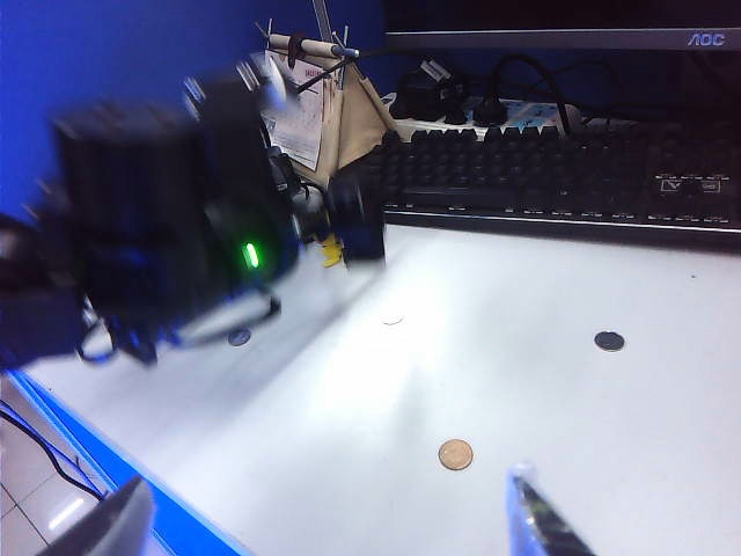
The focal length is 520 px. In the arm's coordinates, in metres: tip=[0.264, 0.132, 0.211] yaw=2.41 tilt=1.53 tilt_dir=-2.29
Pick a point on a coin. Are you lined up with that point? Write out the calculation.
Coin: at (454, 454)
Where the gripper would land if lowered vertically: below the image
Gap right in the image: about 0.018 m
Gap up in the image: about 0.145 m
Image right, in the arm's axes = (cos(yaw), sin(yaw)) = (cos(2.41), sin(2.41)) = (-0.744, 0.668)
Image up, in the arm's axes = (-sin(yaw), cos(yaw)) = (-0.668, -0.744)
Move = gap right * image right + gap up * image up = 0.018 * (-0.744, 0.668) + 0.145 * (-0.668, -0.744) = (-0.110, -0.096) m
Target = tip + move = (0.264, 0.132) + (-0.110, -0.096) = (0.154, 0.036) m
Length of the move = sqrt((-0.110)^2 + (-0.096)^2) = 0.146 m
Lined up (within 0.02 m)? 0.146 >= 0.02, so no
